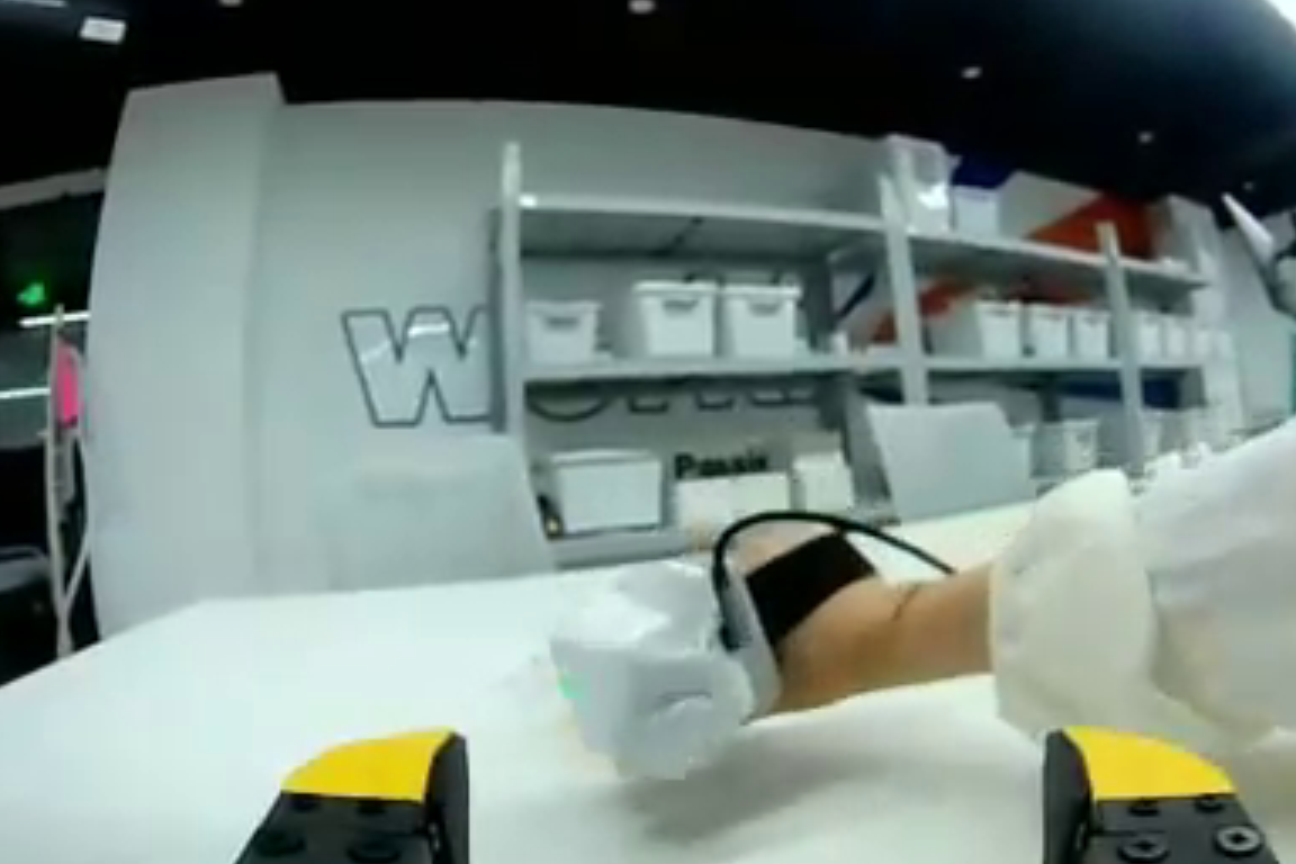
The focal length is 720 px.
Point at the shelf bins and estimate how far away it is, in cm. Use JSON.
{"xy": [666, 322], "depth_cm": 235.4}
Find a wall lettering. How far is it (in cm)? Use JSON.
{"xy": [420, 362], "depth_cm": 264.4}
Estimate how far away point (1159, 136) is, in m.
3.53
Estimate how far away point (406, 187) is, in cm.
267.6
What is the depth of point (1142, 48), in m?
2.73
